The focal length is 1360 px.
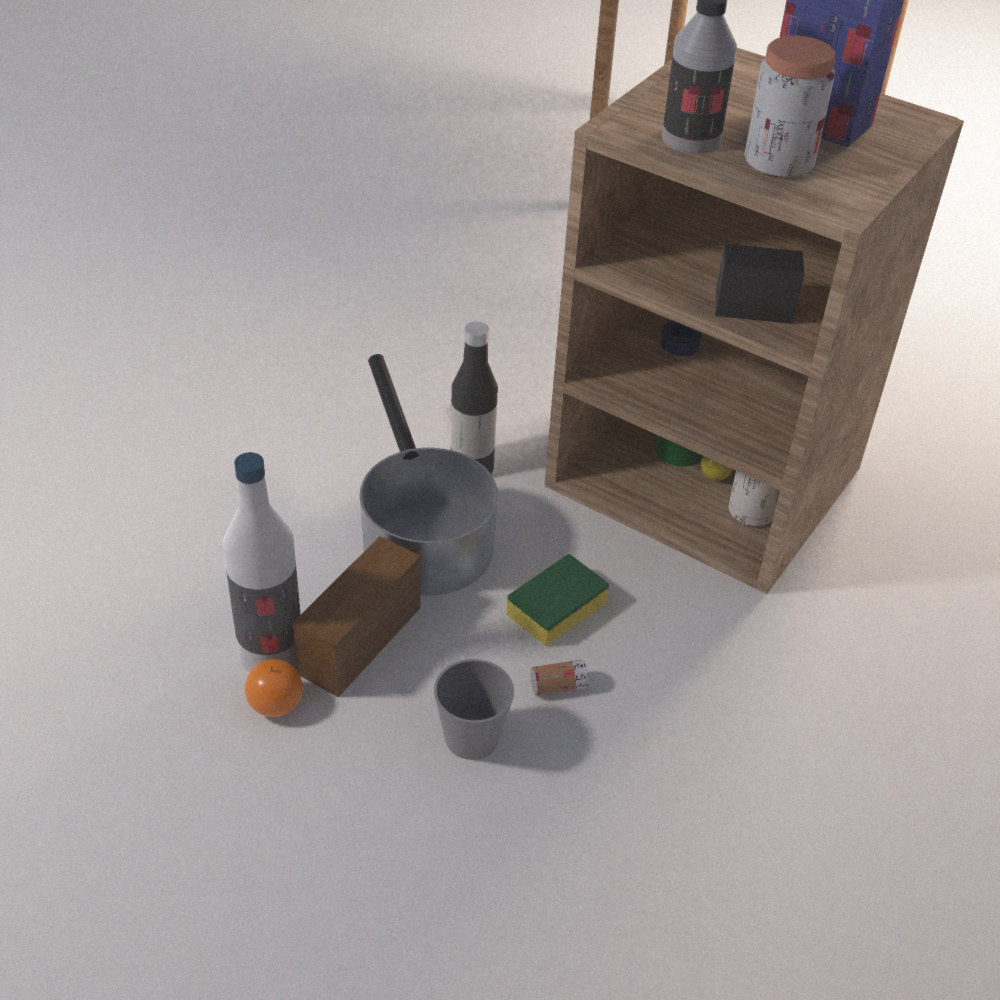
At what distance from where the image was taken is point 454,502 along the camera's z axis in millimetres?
1779

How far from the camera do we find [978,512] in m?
1.82

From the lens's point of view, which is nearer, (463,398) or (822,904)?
(822,904)

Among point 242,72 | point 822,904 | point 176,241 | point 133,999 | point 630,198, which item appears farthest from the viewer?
point 242,72

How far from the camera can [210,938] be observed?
1334mm

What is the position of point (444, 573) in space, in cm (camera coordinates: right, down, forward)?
(-6.7, 8.9, 164.9)

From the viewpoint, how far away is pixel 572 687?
5.115 ft

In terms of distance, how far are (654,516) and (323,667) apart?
1.617 feet

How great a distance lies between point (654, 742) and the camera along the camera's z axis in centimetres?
152.7

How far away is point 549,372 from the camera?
2003 mm

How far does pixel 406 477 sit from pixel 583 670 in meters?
0.37

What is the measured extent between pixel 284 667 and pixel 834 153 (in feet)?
2.68

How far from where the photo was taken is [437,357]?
6.620 ft

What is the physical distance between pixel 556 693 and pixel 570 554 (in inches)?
7.69

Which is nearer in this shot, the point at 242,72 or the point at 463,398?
the point at 463,398

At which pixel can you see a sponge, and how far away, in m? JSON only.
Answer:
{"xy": [557, 599], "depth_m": 1.631}

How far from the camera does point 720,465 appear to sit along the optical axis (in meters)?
1.79

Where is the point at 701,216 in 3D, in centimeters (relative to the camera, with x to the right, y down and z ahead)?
(24.7, -34.7, 166.6)
